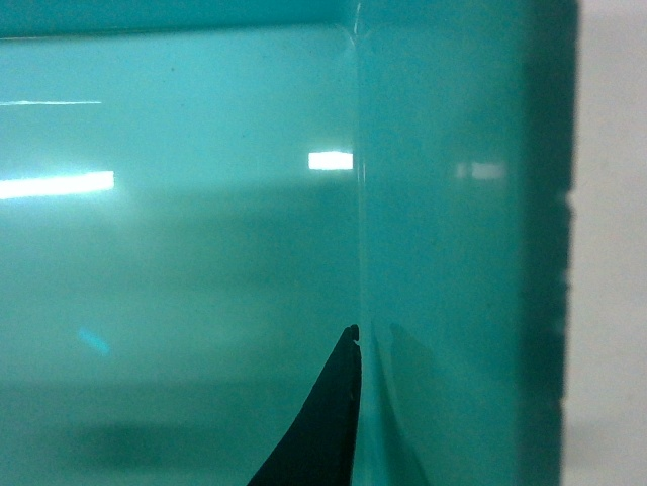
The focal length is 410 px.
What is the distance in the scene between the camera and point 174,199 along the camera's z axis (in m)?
0.13

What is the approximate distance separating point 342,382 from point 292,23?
10.7 centimetres

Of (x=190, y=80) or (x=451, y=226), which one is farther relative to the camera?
(x=190, y=80)

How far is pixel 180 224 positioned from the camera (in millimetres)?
131

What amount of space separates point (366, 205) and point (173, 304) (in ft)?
0.23

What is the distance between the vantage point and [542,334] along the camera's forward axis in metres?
0.07

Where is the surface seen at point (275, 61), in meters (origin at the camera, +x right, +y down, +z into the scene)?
(-0.017, -0.058, 0.124)

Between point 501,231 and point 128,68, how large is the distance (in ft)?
0.41

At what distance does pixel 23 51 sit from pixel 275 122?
0.270 ft

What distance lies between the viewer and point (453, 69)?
0.06 metres

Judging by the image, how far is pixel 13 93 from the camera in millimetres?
127

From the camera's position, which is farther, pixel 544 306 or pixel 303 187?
pixel 303 187

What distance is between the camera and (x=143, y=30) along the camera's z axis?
125 mm

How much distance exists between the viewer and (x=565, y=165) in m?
0.13

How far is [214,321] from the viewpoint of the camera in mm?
134

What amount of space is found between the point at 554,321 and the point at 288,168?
88 millimetres

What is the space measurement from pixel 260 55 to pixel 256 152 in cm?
3.0

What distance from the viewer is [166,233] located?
131 mm

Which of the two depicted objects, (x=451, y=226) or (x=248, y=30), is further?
(x=248, y=30)

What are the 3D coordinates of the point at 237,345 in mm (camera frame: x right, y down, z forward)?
(-31, 32, 134)

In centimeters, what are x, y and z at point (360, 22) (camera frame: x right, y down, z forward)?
(0.9, -6.8, 12.0)
